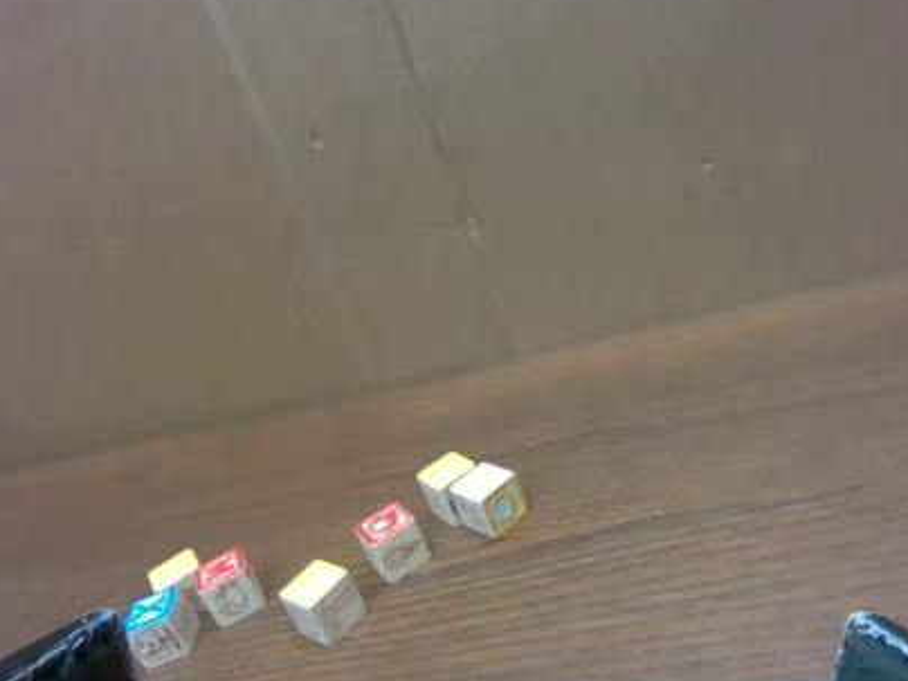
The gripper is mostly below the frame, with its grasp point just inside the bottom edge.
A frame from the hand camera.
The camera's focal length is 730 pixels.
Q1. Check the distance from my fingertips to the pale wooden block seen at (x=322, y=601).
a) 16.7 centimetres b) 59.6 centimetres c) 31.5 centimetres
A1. c)

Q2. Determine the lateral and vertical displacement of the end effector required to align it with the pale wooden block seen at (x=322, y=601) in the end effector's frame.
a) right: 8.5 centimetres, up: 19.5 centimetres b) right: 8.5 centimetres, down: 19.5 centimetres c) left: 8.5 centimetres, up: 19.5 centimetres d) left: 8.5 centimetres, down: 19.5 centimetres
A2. d)

